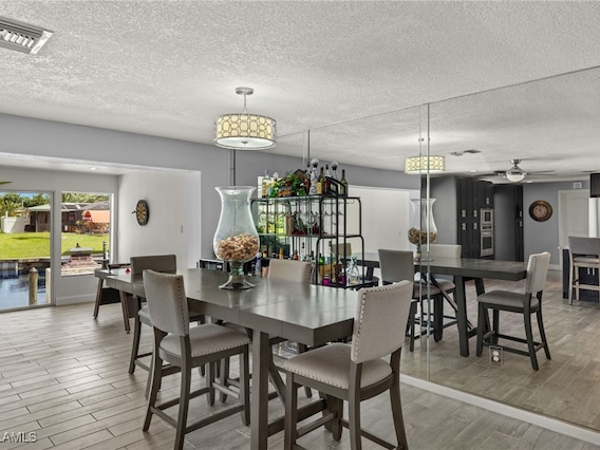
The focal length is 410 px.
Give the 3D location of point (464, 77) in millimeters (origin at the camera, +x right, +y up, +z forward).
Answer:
(1121, 1005, 2769)

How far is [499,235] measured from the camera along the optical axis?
308cm

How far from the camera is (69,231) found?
710cm

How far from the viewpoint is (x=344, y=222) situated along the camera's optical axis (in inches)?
154

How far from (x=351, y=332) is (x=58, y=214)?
21.3 feet

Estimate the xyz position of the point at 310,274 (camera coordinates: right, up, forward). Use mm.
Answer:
(74, -360, 2984)

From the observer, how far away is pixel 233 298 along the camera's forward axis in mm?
2328

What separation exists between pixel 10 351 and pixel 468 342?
14.7 ft

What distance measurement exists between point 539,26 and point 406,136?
1.62 meters

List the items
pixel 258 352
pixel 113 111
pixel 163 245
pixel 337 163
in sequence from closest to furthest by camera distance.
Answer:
pixel 258 352
pixel 113 111
pixel 337 163
pixel 163 245

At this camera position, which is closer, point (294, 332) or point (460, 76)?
point (294, 332)

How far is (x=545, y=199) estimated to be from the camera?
9.46 feet

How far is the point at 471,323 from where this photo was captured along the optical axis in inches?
130

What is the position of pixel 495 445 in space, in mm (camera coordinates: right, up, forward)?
(1139, -1280, 2357)

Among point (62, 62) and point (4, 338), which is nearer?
point (62, 62)

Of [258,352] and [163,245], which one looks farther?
[163,245]

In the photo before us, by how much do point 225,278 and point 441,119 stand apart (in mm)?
2141

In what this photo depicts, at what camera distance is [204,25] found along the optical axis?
2.07 meters

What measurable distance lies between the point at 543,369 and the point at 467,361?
522mm

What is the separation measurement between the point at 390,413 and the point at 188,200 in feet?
12.2

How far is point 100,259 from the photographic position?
294 inches

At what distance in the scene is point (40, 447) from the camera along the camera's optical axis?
237cm

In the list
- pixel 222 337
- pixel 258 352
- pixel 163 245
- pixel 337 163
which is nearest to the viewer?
pixel 258 352
